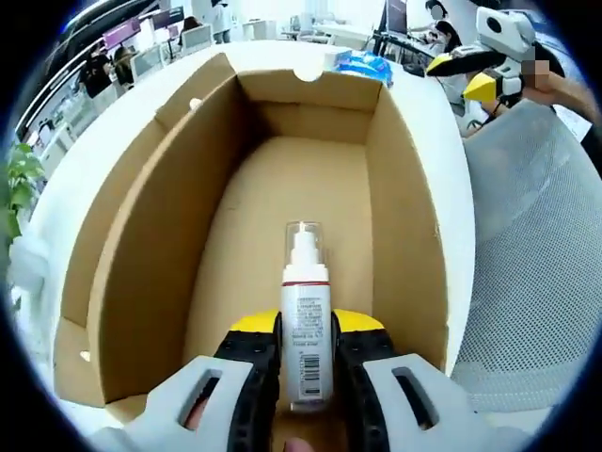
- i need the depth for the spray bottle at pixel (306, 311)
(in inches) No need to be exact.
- 4 in.
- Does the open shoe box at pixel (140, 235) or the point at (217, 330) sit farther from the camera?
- The point at (217, 330).
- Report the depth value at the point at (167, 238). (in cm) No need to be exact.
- 11 cm.
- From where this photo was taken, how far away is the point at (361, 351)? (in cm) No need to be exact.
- 7 cm.
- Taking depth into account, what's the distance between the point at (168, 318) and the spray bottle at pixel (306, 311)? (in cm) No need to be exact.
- 10 cm.
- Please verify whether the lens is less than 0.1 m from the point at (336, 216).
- No.
